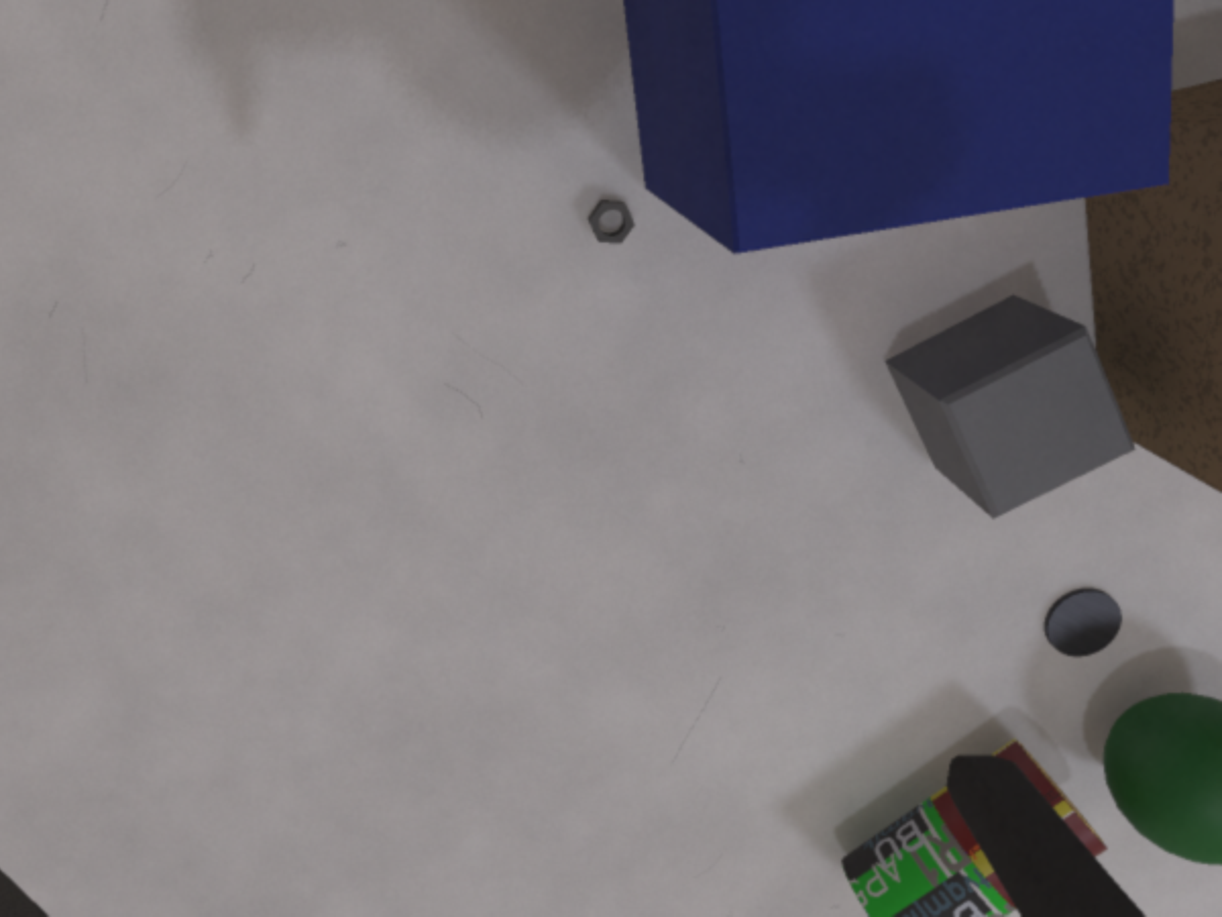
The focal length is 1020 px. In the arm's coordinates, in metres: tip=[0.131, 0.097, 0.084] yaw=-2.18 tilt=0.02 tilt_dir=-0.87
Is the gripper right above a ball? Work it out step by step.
Ball: at (1170, 773)
Spot straight below the gripper: (443, 316)
Error right in the picture ≈ 0.183 m
Error up in the picture ≈ -0.115 m
Picture right, in the arm's axes = (cos(yaw), sin(yaw)) = (cos(-2.18), sin(-2.18)) = (-0.572, -0.820)
Picture up, in the arm's axes = (-sin(yaw), cos(yaw)) = (0.820, -0.572)
Move = error right × picture right + error up × picture up = 0.183 × (-0.572, -0.820) + (-0.115) × (0.820, -0.572) = (-0.199, -0.084) m
New position = tip + move = (0.131, 0.097) + (-0.199, -0.084) = (-0.068, 0.013) m
Length of the move = √((-0.199)² + (-0.084)²) = 0.216 m
Lined up (within 0.02 m)? 0.216 ≥ 0.02, so no
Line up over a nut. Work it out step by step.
Nut: at (620, 231)
Spot straight below the gripper: (443, 316)
Error right in the picture ≈ 0.043 m
Error up in the picture ≈ 0.021 m
Picture right, in the arm's axes = (cos(yaw), sin(yaw)) = (cos(-2.18), sin(-2.18)) = (-0.572, -0.820)
Picture up, in the arm's axes = (-sin(yaw), cos(yaw)) = (0.820, -0.572)
Move = error right × picture right + error up × picture up = 0.043 × (-0.572, -0.820) + 0.021 × (0.820, -0.572) = (-0.007, -0.047) m
New position = tip + move = (0.131, 0.097) + (-0.007, -0.047) = (0.124, 0.050) m
Length of the move = √((-0.007)² + (-0.047)²) = 0.048 m
Lined up already (within 0.02 m)? 0.048 ≥ 0.02, so no
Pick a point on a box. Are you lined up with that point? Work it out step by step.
Box: at (895, 15)
Spot straight below the gripper: (443, 316)
Error right in the picture ≈ 0.071 m
Error up in the picture ≈ 0.066 m
Picture right, in the arm's axes = (cos(yaw), sin(yaw)) = (cos(-2.18), sin(-2.18)) = (-0.572, -0.820)
Picture up, in the arm's axes = (-sin(yaw), cos(yaw)) = (0.820, -0.572)
Move = error right × picture right + error up × picture up = 0.071 × (-0.572, -0.820) + 0.066 × (0.820, -0.572) = (0.014, -0.096) m
New position = tip + move = (0.131, 0.097) + (0.014, -0.096) = (0.145, 0.001) m
Length of the move = √(0.014² + (-0.096)²) = 0.097 m
Lined up (within 0.02 m)? 0.097 ≥ 0.02, so no
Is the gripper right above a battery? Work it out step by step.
Battery: at (946, 856)
Spot straight below the gripper: (443, 316)
Error right in the picture ≈ 0.132 m
Error up in the picture ≈ -0.145 m
Picture right, in the arm's axes = (cos(yaw), sin(yaw)) = (cos(-2.18), sin(-2.18)) = (-0.572, -0.820)
Picture up, in the arm's axes = (-sin(yaw), cos(yaw)) = (0.820, -0.572)
Move = error right × picture right + error up × picture up = 0.132 × (-0.572, -0.820) + (-0.145) × (0.820, -0.572) = (-0.194, -0.025) m
New position = tip + move = (0.131, 0.097) + (-0.194, -0.025) = (-0.063, 0.072) m
Length of the move = √((-0.194)² + (-0.025)²) = 0.196 m
Lined up (within 0.02 m)? 0.196 ≥ 0.02, so no
